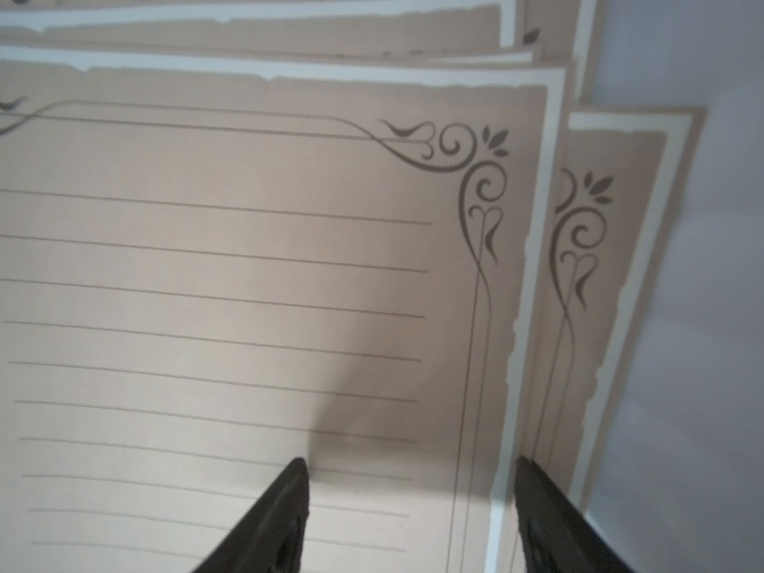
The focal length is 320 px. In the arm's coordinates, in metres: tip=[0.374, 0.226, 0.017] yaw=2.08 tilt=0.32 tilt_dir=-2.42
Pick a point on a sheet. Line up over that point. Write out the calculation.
Sheet: at (628, 152)
Spot straight below the gripper: (411, 472)
Gap right in the picture ~ 0.051 m
Gap up in the picture ~ 0.083 m
Picture right, in the arm's axes = (cos(yaw), sin(yaw)) = (cos(2.08), sin(2.08)) = (-0.487, 0.873)
Picture up, in the arm's axes = (-sin(yaw), cos(yaw)) = (-0.873, -0.487)
Move = gap right * picture right + gap up * picture up = 0.051 * (-0.487, 0.873) + 0.083 * (-0.873, -0.487) = (-0.097, 0.004) m
Target = tip + move = (0.374, 0.226) + (-0.097, 0.004) = (0.277, 0.230) m
Length of the move = sqrt((-0.097)**2 + 0.004**2) = 0.097 m
Lined up before the move (within 0.02 m)? 0.097 >= 0.02, so no
